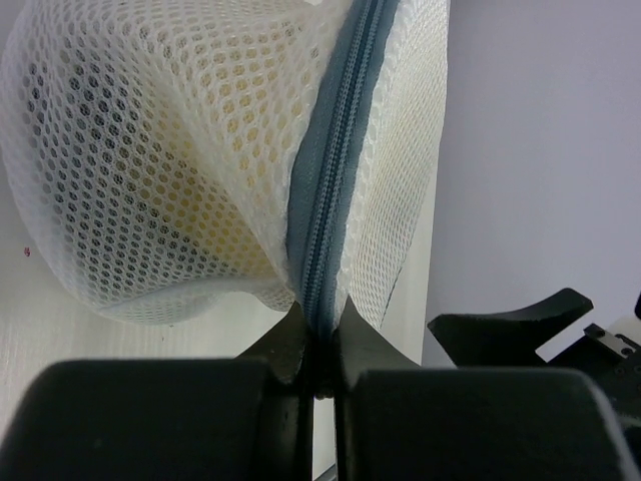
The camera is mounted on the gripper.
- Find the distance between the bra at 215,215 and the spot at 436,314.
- 61.7 centimetres.
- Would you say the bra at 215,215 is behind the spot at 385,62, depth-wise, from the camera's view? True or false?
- True.
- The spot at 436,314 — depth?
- 69.3 centimetres.
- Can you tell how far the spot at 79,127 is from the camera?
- 12.0 centimetres.
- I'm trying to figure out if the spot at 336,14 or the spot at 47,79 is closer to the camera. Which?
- The spot at 336,14.
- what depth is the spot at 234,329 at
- 26.5 centimetres.
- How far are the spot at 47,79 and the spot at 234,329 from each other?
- 18.5 centimetres.
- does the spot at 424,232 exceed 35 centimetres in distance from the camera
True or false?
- True.
